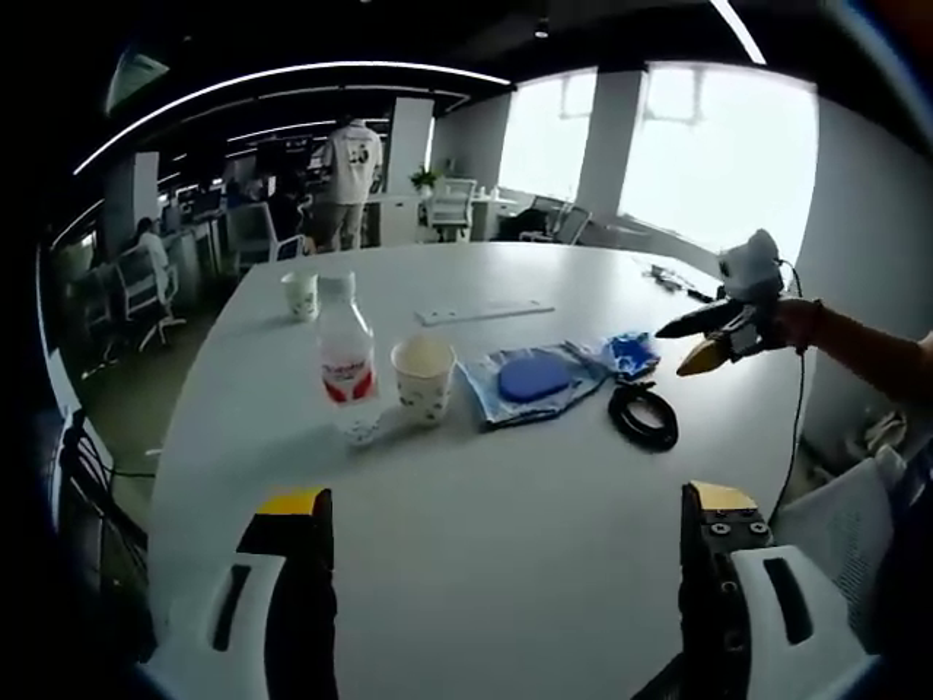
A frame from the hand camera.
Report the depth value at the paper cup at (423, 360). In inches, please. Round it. Approximately 13 in.
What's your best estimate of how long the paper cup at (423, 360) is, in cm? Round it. Approximately 10 cm.
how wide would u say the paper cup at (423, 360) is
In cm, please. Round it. Approximately 5 cm.
